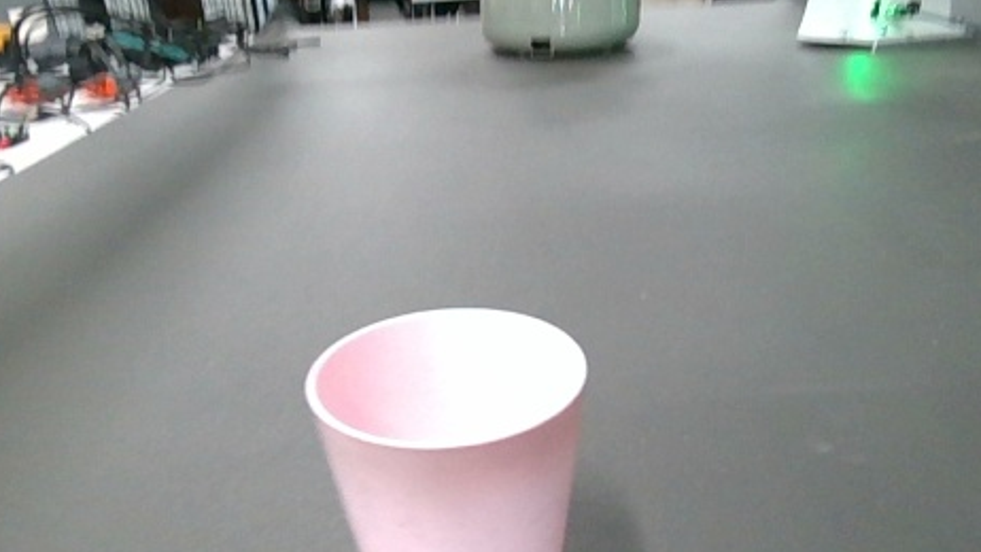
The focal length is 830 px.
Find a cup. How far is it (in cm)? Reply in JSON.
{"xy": [449, 474], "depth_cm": 19.7}
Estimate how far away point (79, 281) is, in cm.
53.1
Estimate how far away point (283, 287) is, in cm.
49.8
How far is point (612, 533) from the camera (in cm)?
28.4
